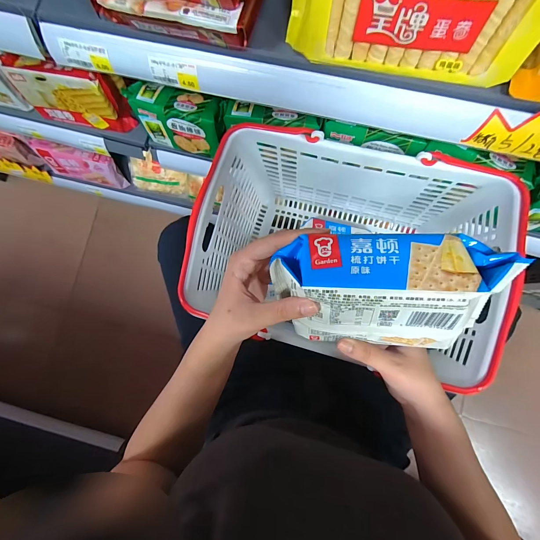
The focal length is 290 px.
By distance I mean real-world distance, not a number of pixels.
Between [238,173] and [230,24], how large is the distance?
243 mm

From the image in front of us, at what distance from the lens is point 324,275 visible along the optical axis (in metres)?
0.197

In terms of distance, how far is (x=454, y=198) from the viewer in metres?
0.466

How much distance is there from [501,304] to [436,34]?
321 mm

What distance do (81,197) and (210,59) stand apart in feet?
3.596

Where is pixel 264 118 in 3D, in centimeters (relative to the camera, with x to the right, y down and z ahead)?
(-0.9, -25.7, 49.1)

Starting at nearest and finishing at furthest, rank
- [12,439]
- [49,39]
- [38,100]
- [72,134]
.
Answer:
[49,39] → [38,100] → [72,134] → [12,439]

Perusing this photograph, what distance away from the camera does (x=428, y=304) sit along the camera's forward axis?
18.4 cm

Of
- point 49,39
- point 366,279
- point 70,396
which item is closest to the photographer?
point 366,279

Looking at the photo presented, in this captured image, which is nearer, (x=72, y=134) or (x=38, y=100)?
(x=38, y=100)

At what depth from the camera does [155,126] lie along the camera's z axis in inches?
21.95

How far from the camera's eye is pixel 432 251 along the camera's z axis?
0.630 feet

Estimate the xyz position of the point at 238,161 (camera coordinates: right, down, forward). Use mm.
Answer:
(-54, -185, 489)

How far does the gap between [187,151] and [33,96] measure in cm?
31.9

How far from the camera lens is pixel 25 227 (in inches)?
49.64

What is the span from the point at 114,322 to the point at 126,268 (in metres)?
0.294

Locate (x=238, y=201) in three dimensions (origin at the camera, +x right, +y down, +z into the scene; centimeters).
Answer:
(-5.8, -12.9, 54.3)

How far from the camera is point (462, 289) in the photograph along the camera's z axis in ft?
0.581

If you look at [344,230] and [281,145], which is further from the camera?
[344,230]

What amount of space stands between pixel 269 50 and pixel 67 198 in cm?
120.5

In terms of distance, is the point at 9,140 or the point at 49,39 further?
the point at 9,140

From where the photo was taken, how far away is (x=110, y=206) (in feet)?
4.177

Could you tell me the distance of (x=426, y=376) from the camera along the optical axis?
0.877 ft
